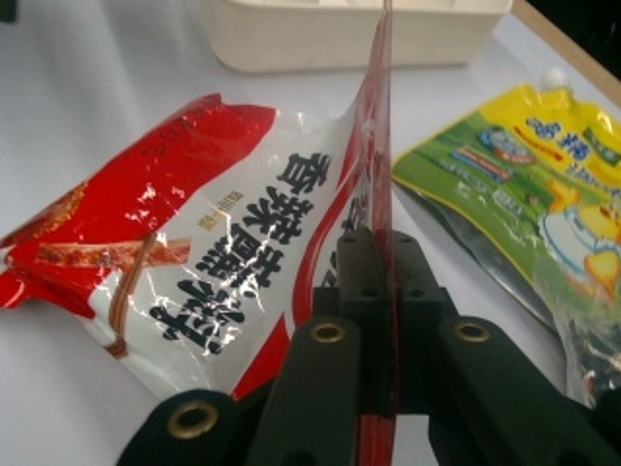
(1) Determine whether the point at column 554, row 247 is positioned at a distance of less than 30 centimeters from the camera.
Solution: Yes.
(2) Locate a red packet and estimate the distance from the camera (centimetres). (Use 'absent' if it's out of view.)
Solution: column 169, row 241, 16.5 centimeters
